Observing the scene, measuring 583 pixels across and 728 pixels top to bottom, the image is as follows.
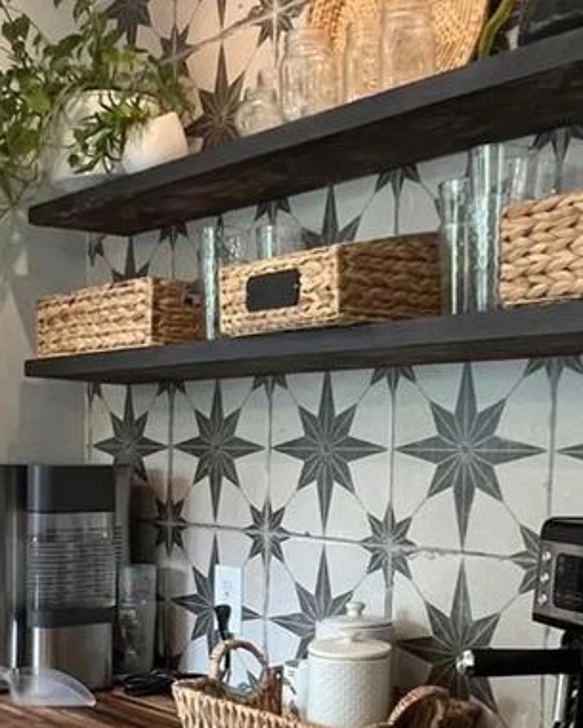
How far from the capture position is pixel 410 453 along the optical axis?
1.78 meters

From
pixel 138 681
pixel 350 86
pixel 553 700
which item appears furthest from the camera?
pixel 138 681

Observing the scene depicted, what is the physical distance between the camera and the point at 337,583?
6.17 ft

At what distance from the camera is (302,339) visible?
1615 mm

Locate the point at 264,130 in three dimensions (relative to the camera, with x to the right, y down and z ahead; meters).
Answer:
(-0.04, -0.35, 1.79)

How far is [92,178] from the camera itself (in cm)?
219

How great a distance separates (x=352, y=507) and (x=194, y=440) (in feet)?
1.56

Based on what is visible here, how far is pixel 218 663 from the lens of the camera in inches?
68.3

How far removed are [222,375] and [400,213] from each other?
1.56ft

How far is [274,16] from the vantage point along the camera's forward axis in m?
2.14

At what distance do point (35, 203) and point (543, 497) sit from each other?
51.6 inches

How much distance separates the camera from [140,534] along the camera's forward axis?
7.61ft

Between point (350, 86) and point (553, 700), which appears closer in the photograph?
point (553, 700)

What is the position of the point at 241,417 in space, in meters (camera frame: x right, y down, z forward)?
(-0.09, 0.10, 2.12)

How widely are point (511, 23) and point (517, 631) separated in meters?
0.86

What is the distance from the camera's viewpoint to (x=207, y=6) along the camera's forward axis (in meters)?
2.30

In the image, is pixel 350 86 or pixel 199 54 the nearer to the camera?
pixel 350 86

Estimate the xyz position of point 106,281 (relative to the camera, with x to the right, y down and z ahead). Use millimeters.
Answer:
(-413, -176, 2535)

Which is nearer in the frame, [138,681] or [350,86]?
[350,86]

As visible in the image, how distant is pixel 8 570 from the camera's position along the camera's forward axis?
2.07 metres

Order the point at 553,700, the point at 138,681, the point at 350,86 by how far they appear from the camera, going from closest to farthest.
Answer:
the point at 553,700 → the point at 350,86 → the point at 138,681

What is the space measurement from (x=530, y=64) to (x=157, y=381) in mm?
1153

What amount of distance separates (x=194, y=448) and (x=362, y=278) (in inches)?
31.0
